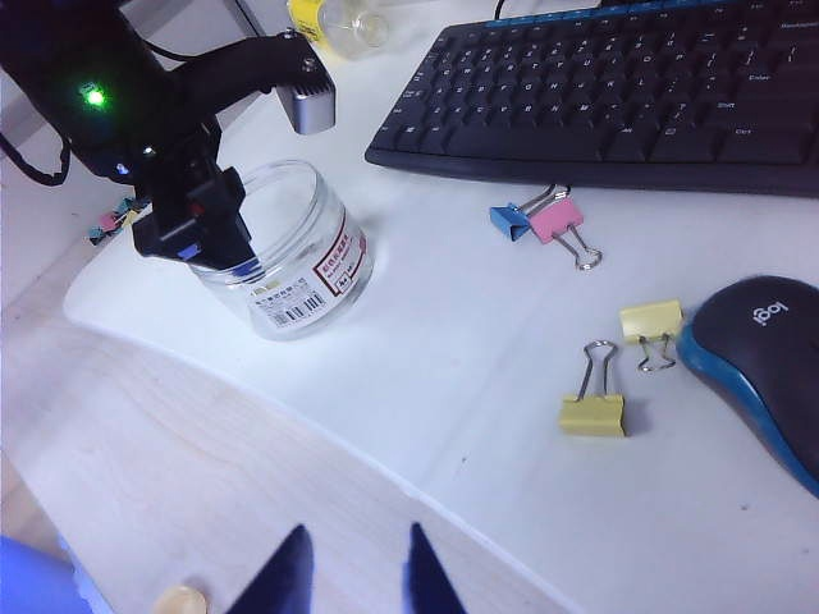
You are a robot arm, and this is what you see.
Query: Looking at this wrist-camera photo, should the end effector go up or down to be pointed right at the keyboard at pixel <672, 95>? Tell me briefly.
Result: Camera frame says up.
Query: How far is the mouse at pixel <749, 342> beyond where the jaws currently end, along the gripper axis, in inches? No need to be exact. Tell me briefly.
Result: The mouse at pixel <749, 342>: 4 inches.
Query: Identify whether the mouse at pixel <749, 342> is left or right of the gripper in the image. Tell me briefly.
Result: Right, judging by the image.
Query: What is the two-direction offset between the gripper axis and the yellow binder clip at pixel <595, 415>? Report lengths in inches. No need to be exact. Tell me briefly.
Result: Move the gripper 3 inches right and 3 inches down.
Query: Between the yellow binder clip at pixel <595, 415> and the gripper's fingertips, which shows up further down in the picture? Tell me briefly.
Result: In the picture, the gripper's fingertips appear further down.
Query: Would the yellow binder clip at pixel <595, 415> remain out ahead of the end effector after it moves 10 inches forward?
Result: nope
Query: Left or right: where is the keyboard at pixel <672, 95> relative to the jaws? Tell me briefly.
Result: Hmm, right.
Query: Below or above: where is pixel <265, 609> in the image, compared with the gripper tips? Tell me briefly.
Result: In the image, pixel <265, 609> is below the gripper tips.
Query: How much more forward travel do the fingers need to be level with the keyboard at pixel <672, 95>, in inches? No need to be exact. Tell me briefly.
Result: About 11 inches, forward only.
